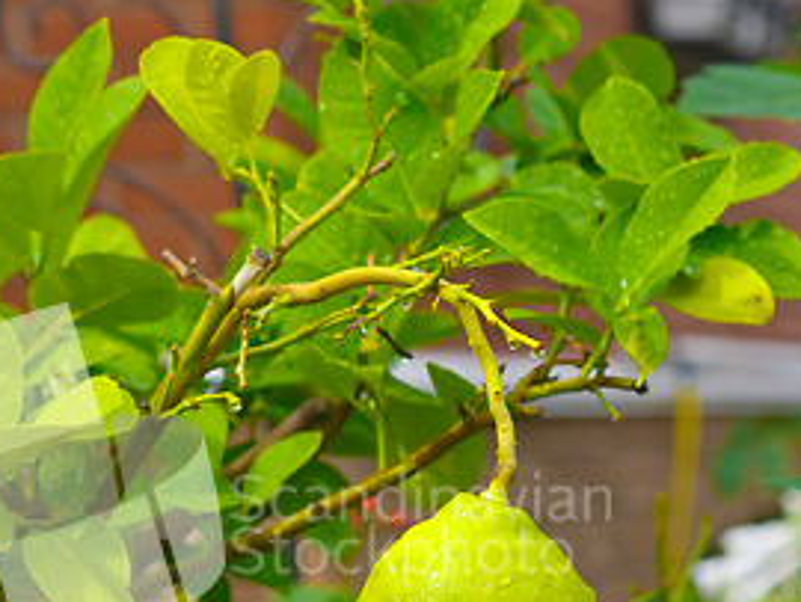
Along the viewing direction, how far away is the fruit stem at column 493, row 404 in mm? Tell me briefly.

The fruit stem at column 493, row 404 lies at roughly 550 mm from the camera.

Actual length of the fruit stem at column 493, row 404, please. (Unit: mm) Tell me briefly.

The overall length of the fruit stem at column 493, row 404 works out to 52 mm.

